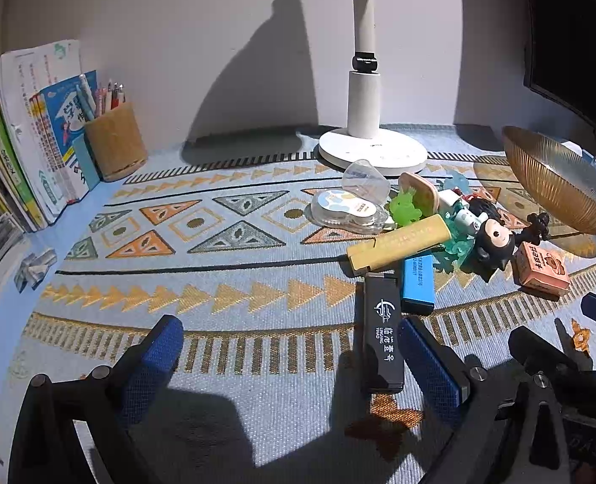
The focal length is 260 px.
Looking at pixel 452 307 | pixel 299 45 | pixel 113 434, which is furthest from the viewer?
pixel 299 45

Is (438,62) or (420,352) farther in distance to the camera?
(438,62)

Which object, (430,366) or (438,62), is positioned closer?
(430,366)

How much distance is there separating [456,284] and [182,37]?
494mm

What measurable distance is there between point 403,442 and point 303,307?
0.355 feet

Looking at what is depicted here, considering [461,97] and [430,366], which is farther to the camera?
[461,97]

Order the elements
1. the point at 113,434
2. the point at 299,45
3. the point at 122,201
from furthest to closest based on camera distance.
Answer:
the point at 299,45 > the point at 122,201 > the point at 113,434

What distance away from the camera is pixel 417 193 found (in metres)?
0.230

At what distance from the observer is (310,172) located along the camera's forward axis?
0.315 m

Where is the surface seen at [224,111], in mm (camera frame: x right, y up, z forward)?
(-125, 224, 394)

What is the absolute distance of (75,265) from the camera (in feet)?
0.681

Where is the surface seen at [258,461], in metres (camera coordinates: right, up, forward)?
(-0.018, -0.111, 0.096)

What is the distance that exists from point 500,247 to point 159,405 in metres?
0.260

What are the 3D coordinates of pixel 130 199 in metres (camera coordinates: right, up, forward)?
(-0.230, 0.059, 0.303)

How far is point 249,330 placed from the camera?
0.158 meters

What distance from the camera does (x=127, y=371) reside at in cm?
6.3

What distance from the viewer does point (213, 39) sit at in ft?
1.002

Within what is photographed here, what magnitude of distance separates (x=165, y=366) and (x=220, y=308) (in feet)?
0.285

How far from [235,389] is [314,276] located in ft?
0.321

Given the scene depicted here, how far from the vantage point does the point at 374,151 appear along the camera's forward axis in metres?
0.322

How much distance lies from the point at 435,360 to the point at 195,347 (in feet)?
0.452

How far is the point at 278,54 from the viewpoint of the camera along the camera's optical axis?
0.334m

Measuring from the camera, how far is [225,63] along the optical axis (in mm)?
337
